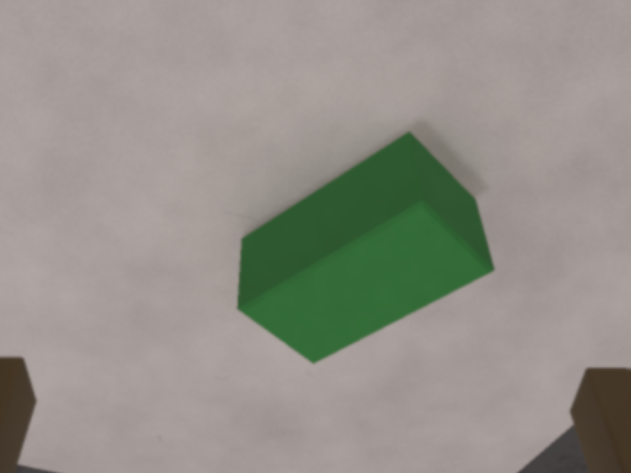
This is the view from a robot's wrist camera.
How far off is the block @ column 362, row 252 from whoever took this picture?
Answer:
21.6 cm
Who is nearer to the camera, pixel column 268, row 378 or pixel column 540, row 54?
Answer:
pixel column 540, row 54
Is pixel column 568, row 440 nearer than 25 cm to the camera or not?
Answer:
no
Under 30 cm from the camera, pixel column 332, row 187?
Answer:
yes
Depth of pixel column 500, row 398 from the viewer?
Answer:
32.0 cm
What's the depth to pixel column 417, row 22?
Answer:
20.2 cm
